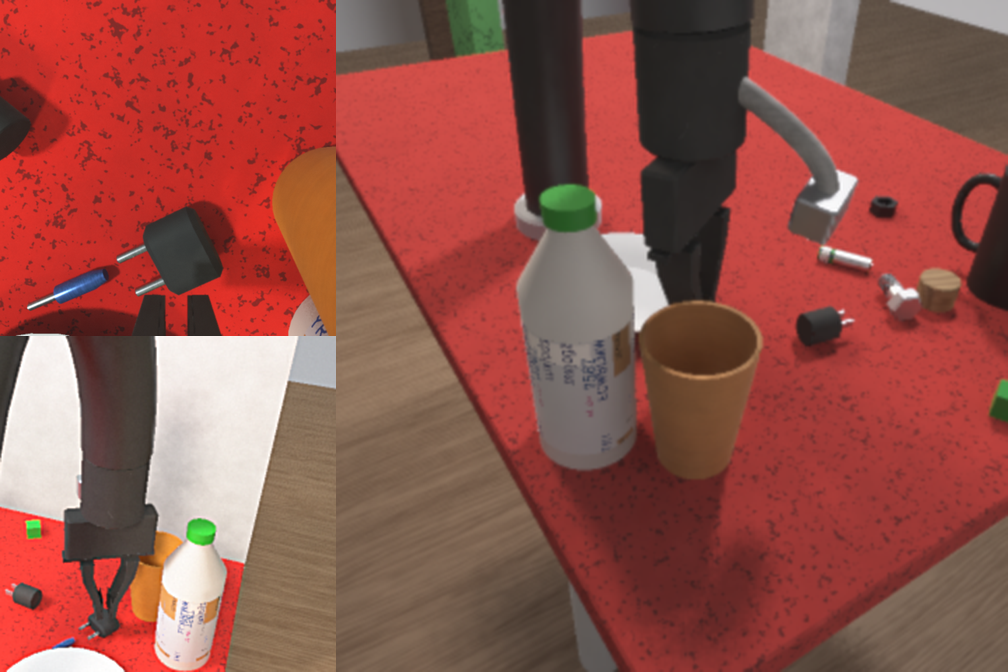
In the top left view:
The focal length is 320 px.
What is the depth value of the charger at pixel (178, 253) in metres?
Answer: roughly 0.143 metres
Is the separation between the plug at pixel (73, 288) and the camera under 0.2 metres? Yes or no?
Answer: yes
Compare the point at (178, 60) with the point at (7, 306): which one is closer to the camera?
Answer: the point at (178, 60)
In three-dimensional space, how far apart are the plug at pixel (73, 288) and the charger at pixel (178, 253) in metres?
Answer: roughly 0.058 metres
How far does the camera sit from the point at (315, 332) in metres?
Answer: roughly 0.144 metres
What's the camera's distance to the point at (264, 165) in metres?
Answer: roughly 0.154 metres
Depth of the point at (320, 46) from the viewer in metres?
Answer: roughly 0.144 metres
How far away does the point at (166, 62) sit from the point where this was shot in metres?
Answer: roughly 0.149 metres
